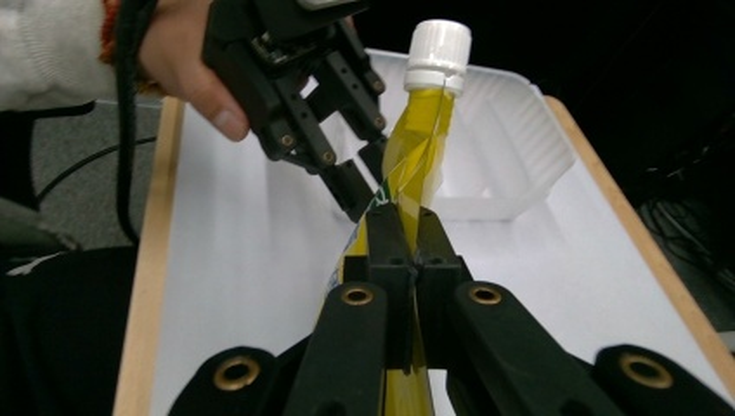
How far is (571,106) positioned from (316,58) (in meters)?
1.518

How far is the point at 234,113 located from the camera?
0.181 m

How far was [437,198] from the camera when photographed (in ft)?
1.093

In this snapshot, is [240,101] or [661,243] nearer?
[240,101]

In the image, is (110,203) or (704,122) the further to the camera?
(704,122)

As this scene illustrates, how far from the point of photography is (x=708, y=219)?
1.624m

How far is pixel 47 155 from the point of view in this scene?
1001 mm

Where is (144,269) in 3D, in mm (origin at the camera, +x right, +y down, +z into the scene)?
(-164, 45, 278)

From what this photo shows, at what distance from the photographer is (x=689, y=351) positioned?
1.261 feet

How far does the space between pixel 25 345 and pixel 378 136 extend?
1.088 ft

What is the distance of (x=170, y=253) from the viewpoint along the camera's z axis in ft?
0.948

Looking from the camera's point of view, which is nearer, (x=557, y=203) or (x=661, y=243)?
(x=557, y=203)

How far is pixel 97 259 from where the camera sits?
14.62 inches

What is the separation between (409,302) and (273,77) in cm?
13.9

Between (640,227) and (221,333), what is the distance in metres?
0.524

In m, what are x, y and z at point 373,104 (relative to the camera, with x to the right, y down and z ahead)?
(0.004, -0.059, 0.213)

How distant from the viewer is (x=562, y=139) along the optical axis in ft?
1.219
